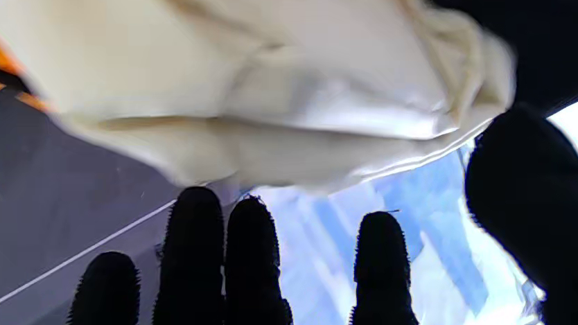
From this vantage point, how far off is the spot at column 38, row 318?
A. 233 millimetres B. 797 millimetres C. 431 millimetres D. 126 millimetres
C
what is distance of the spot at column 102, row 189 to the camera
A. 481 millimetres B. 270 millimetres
A
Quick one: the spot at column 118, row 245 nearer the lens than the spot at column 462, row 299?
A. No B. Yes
B
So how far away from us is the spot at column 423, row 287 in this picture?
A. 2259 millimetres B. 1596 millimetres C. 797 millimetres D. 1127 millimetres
C
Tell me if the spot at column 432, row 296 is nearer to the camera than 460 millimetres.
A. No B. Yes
A
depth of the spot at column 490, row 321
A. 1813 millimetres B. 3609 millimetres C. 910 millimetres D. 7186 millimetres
C
